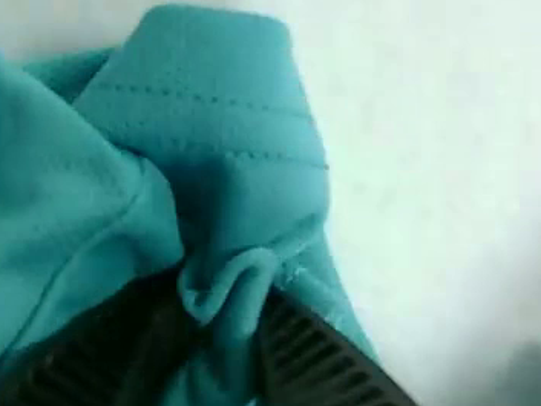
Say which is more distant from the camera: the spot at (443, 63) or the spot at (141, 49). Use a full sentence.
Of the spot at (443, 63) and the spot at (141, 49), the one with the larger depth is the spot at (443, 63).
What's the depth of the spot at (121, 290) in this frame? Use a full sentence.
From the viewpoint of this photo, the spot at (121, 290) is 117 millimeters away.
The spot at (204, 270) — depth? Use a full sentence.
The camera is separated from the spot at (204, 270) by 113 millimeters.
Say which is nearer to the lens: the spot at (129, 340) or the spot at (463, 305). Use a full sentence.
In the depth comparison of the spot at (129, 340) and the spot at (463, 305), the closer one is the spot at (129, 340).
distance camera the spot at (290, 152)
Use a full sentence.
The distance from the camera to the spot at (290, 152) is 107 millimeters.
